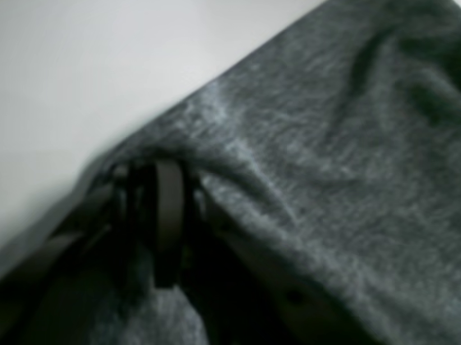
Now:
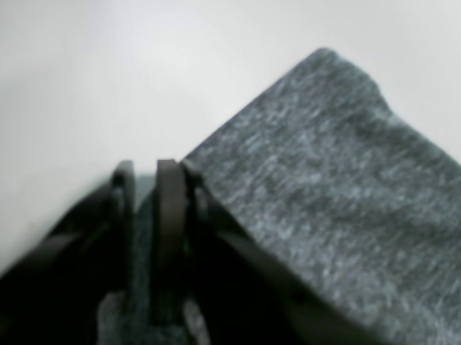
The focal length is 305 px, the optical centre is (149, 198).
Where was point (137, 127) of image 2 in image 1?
out of view
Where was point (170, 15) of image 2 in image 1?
out of view
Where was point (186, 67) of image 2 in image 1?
out of view
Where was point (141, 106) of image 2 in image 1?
out of view
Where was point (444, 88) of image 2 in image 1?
out of view
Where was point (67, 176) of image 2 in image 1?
out of view
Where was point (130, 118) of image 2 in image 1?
out of view
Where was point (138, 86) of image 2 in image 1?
out of view
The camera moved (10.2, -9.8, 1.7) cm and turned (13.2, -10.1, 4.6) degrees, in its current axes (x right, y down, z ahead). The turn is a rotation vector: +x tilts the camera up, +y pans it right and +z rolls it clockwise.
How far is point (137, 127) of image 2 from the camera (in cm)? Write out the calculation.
In image 1: out of view, so can't triangulate
Depth by eye: about 13.2 cm
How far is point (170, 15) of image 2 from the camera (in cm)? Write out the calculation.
In image 1: out of view, so can't triangulate
Depth by eye: about 14.5 cm
